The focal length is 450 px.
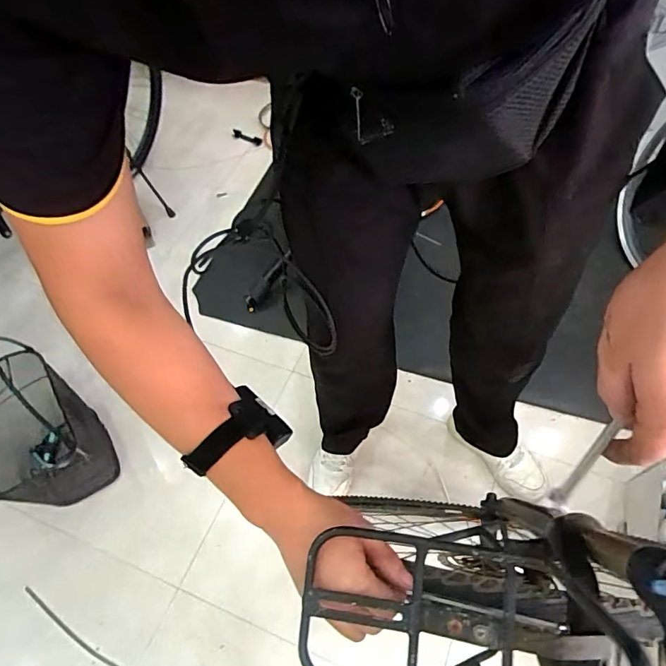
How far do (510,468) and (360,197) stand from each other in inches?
30.11

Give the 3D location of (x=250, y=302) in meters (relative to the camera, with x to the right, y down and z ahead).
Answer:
(-0.252, -0.084, 1.419)

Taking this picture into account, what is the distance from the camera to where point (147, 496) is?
43.72 inches

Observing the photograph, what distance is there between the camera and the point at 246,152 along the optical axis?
198.3 cm

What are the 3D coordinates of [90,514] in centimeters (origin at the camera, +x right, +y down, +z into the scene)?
(-58.9, 44.5, 107.6)

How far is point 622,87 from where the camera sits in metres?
0.416

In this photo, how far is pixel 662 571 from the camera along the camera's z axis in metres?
0.245

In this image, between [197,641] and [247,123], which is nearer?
[197,641]

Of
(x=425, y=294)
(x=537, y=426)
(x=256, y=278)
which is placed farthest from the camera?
(x=256, y=278)

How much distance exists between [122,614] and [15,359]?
686mm

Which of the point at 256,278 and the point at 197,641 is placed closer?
the point at 197,641

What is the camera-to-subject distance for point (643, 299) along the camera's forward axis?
0.223 m

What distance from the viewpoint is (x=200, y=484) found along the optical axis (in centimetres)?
111.1

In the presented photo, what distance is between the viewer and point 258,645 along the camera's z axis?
0.927 m

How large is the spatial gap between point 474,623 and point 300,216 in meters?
0.460

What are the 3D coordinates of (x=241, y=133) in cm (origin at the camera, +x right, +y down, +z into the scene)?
(-37.3, -81.1, 200.2)

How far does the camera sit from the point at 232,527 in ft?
3.380

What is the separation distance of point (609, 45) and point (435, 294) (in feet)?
2.914

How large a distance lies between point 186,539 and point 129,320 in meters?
0.864

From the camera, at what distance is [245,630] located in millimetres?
942

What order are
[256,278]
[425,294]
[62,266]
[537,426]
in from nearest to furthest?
1. [62,266]
2. [537,426]
3. [425,294]
4. [256,278]

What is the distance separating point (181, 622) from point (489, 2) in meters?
1.168

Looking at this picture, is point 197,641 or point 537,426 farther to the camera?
point 537,426
